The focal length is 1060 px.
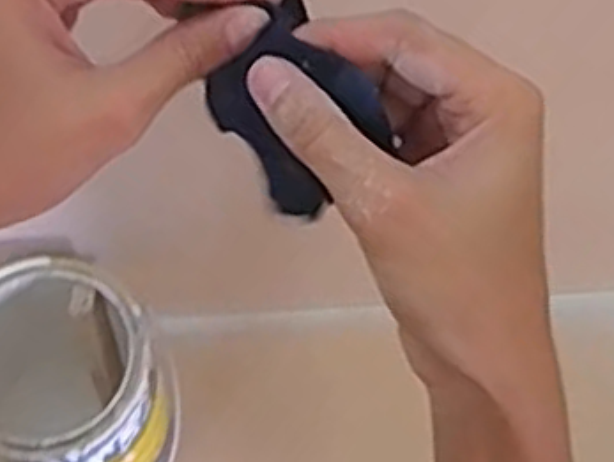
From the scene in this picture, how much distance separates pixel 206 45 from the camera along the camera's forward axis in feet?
1.140

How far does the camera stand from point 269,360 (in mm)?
1094

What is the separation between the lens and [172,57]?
342mm

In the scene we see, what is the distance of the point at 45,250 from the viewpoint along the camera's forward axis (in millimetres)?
929

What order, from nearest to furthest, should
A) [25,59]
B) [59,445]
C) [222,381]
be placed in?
1. [25,59]
2. [59,445]
3. [222,381]

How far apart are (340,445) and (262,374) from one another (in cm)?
11.0

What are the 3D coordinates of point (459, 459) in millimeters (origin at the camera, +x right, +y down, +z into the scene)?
(53, 80, 374)

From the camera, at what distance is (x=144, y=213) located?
113.6cm

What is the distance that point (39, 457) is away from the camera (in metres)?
0.839

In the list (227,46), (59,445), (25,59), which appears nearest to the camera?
(25,59)

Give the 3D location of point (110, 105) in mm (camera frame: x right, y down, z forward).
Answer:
(-62, -40, 331)

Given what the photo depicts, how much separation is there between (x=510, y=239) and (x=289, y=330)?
2.516 ft

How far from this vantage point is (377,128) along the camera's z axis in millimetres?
369

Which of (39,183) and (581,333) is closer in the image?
(39,183)

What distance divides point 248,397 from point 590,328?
1.174ft

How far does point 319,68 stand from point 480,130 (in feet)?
0.184

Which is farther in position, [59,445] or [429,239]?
[59,445]

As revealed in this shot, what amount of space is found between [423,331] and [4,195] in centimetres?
13.9

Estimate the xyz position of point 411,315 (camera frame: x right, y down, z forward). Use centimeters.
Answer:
(3.3, 2.7, 33.7)

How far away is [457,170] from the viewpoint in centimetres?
33.7

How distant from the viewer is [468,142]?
0.342m

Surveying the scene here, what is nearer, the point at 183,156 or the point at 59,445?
the point at 59,445

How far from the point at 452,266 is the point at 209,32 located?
109mm
